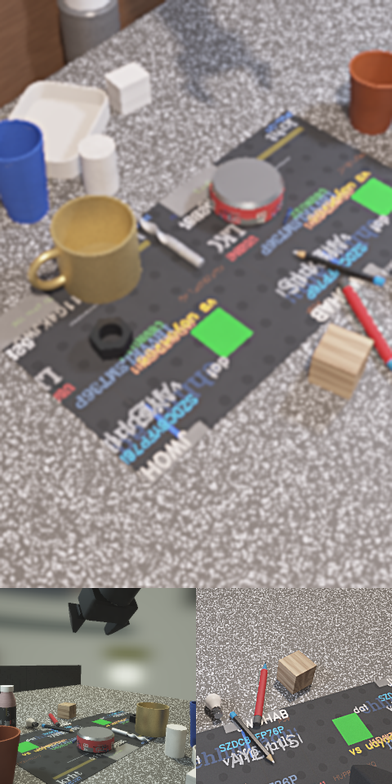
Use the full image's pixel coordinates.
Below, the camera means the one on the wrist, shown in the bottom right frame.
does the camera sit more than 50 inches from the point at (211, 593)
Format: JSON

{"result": false}

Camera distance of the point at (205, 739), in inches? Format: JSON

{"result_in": 14.9}

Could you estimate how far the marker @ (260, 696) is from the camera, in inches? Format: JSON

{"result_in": 16.9}

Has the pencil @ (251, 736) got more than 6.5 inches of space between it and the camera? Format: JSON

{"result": true}

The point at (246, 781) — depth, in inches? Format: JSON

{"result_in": 13.7}

